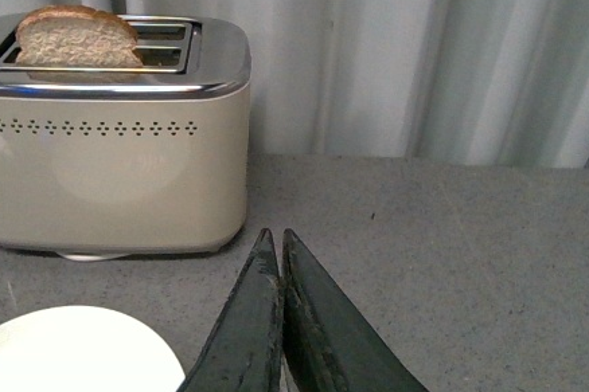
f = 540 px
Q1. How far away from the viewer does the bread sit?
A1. 403 mm

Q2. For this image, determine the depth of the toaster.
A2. 423 mm

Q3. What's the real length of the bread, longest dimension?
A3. 90 mm

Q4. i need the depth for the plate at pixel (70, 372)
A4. 387 mm

